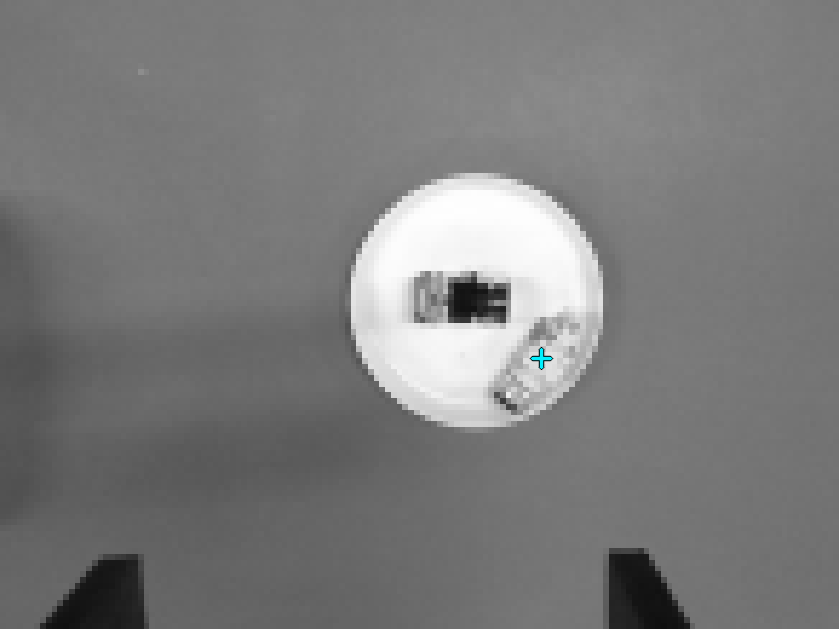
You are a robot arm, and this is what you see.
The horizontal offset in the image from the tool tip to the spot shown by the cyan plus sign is 3.8 inches right.
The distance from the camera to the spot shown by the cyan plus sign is 22.1 inches.
